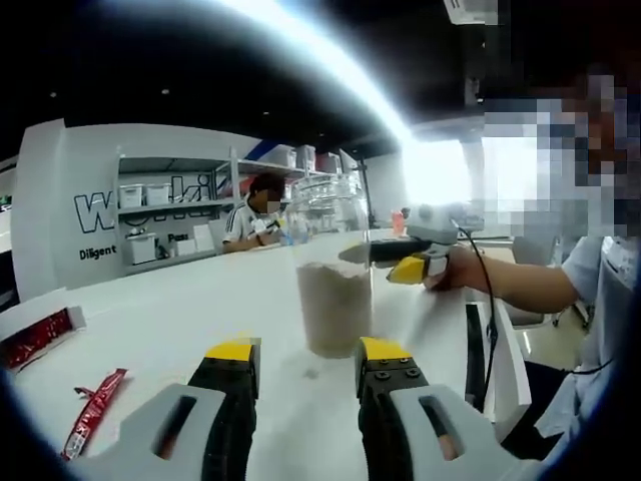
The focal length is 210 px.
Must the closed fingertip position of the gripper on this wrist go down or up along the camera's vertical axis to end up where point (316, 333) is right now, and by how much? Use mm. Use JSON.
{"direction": "down", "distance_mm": 36}

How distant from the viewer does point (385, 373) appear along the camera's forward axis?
0.074 m

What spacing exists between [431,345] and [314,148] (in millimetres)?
4760

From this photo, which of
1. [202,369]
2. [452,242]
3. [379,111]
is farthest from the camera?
[379,111]

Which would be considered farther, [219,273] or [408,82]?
[408,82]

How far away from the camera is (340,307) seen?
182 mm

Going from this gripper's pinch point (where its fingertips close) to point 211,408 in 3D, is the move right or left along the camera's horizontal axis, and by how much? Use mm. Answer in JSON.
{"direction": "left", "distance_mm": 31}

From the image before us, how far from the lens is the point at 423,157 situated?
438.7 centimetres

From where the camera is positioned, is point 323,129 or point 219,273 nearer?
point 219,273

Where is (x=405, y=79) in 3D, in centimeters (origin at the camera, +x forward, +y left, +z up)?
(211.2, -125.9, 229.3)

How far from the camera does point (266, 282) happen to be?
50.0 cm

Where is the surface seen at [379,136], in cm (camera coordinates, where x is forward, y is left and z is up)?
(432.1, -147.4, 246.3)

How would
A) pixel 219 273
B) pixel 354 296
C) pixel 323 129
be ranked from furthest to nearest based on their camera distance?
pixel 323 129
pixel 219 273
pixel 354 296

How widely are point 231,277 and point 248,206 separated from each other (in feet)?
3.067

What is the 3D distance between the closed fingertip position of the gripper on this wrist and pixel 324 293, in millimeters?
59

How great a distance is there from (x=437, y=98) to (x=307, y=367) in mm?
4033

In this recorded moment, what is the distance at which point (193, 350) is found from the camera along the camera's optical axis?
202 mm

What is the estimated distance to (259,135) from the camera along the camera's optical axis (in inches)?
136.73

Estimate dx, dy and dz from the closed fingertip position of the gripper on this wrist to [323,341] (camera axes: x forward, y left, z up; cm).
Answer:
(6.4, -1.0, -4.4)

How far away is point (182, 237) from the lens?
239.1cm

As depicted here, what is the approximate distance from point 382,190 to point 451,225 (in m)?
5.316

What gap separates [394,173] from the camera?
492.1 cm

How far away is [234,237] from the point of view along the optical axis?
4.429ft

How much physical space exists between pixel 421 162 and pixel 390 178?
933 millimetres

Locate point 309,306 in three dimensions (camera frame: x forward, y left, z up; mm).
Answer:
(191, 5, -59)

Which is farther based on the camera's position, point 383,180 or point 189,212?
point 383,180

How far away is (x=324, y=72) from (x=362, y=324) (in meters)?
2.824
